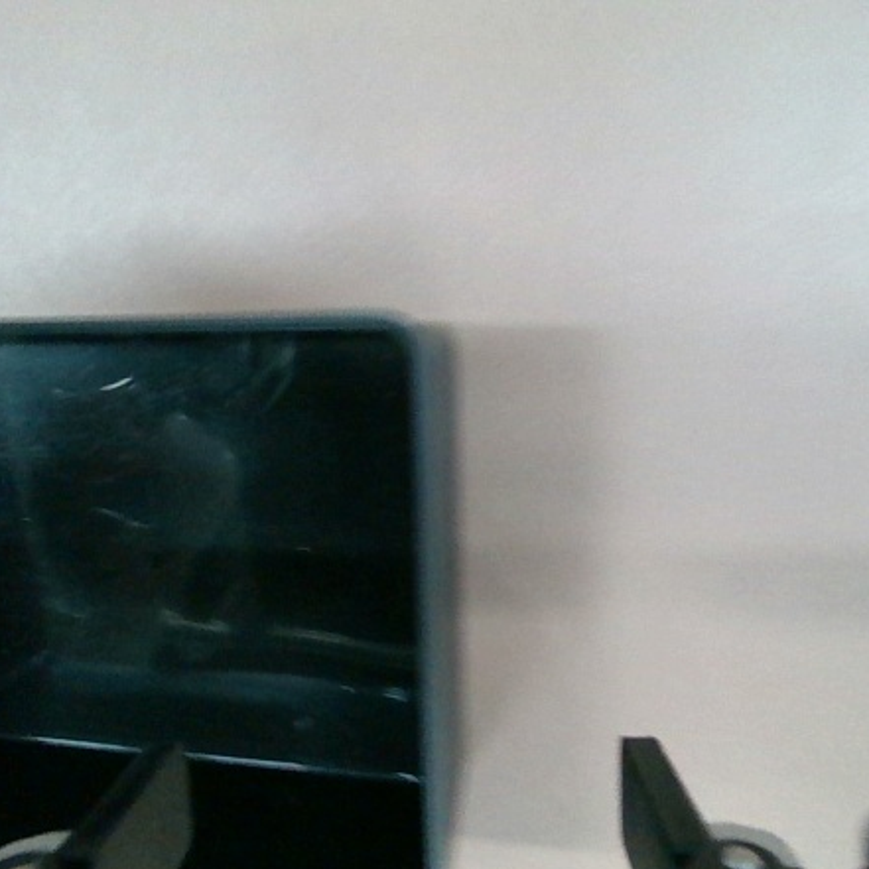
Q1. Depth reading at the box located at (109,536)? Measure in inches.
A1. Around 14.4 inches.

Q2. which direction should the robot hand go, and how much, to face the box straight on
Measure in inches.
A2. 6.0 inches left, then 0.3 inches up.

